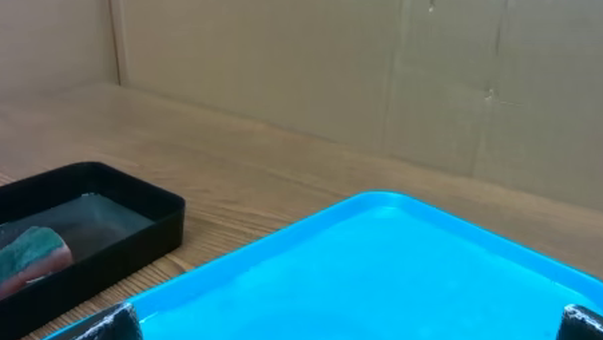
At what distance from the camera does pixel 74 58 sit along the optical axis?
99.9cm

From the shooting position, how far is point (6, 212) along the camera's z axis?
0.483 m

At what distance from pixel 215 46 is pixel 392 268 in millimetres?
590

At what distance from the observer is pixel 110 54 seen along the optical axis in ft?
3.446

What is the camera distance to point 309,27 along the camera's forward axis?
69.6 cm

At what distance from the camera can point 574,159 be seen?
518mm

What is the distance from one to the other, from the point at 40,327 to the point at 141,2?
749mm

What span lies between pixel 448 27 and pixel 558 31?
13.6 centimetres

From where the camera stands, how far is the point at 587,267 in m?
0.411

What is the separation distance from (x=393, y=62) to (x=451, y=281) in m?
0.354

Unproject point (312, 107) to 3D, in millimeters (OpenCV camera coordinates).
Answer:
(21, -106, 745)

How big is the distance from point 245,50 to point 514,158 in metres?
0.493

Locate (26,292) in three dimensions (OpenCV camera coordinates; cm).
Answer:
(-19.8, 8.9, 33.6)

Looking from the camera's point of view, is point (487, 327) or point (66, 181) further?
point (66, 181)

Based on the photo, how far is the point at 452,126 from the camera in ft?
1.980

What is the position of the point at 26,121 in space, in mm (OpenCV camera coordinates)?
(-471, -84, 795)

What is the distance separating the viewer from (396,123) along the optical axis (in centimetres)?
65.6

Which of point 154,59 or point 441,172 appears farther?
point 154,59

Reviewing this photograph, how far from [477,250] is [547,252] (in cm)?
7.9

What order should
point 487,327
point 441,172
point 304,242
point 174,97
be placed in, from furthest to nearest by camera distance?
point 174,97, point 441,172, point 304,242, point 487,327

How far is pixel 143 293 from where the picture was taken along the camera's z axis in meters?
0.364

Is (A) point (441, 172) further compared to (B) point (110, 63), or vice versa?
(B) point (110, 63)

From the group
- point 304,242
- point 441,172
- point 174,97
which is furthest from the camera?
point 174,97
